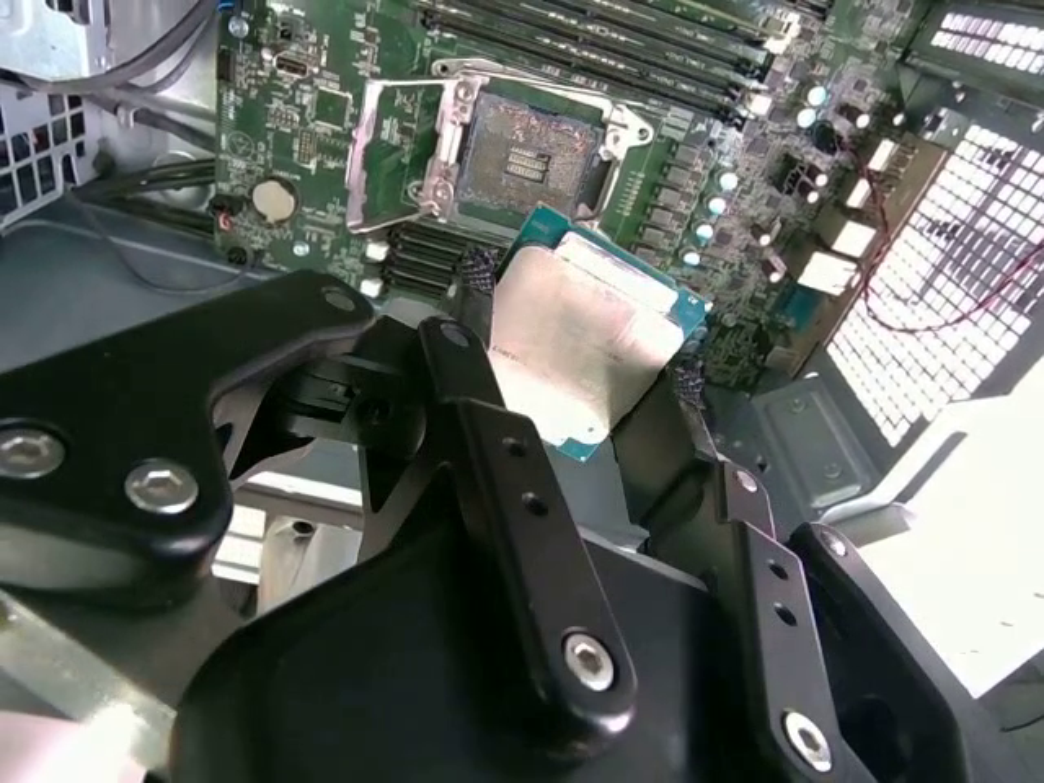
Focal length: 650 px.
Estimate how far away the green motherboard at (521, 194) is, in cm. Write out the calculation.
Physical span ≈ 29.5 cm
Edge pixels: (219, 194), (831, 194)
Apparent span = 831 - 219 = 612 px
Depth = focal length · physical span / apparent span = 650 · 29.5 / 612 = 31.3 cm
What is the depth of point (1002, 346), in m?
0.22
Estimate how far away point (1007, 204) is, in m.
0.23
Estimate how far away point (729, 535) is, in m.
0.10
